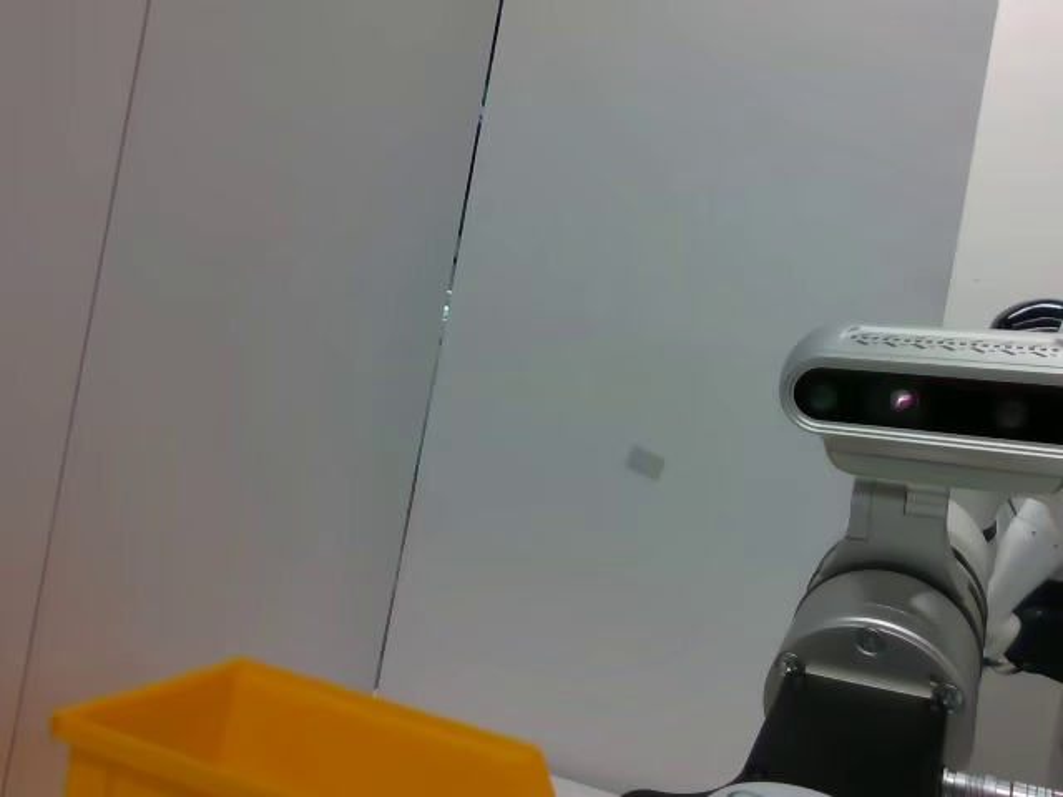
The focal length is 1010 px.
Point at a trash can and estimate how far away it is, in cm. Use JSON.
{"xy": [284, 733], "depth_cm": 54.6}
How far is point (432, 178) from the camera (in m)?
0.810
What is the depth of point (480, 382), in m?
0.860
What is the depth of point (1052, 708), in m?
2.111
